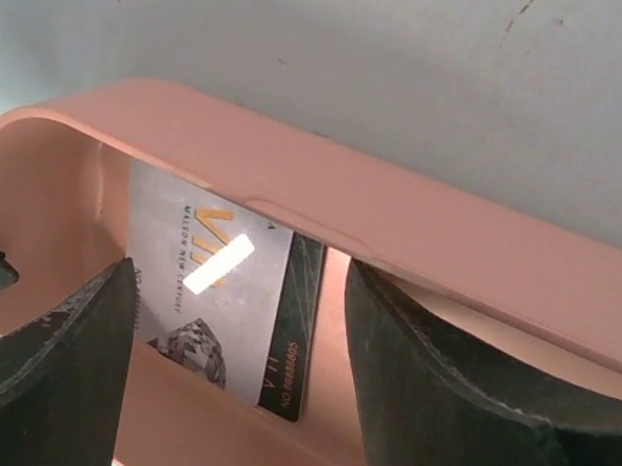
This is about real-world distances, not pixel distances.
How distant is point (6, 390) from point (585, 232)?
0.360 feet

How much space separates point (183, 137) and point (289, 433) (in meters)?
0.10

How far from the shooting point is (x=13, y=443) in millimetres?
68

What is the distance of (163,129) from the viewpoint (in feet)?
0.41

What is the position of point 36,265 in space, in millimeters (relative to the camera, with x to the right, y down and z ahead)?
(-82, 10, 177)

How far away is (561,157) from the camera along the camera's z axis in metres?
0.13

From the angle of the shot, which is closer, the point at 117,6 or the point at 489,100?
the point at 489,100

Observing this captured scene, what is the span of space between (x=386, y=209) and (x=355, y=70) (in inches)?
1.53

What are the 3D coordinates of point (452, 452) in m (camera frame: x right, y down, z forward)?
(0.017, 0.027, 0.078)

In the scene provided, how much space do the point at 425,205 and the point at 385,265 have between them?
0.02 m

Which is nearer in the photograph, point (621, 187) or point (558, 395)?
point (558, 395)

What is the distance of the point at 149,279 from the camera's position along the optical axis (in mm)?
188

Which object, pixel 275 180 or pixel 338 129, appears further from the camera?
pixel 338 129

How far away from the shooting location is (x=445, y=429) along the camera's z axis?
0.264ft

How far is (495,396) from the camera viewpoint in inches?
3.03

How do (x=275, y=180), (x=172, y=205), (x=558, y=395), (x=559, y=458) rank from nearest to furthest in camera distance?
(x=559, y=458), (x=558, y=395), (x=275, y=180), (x=172, y=205)

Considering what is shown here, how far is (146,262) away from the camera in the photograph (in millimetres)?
185

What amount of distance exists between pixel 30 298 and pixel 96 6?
88mm

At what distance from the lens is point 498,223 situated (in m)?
0.12

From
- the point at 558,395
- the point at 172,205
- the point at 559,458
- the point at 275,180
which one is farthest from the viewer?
the point at 172,205

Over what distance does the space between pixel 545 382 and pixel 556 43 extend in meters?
0.07

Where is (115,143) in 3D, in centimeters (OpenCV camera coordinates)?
(-3.9, -1.8, 11.8)

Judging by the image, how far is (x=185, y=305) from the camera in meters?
0.18
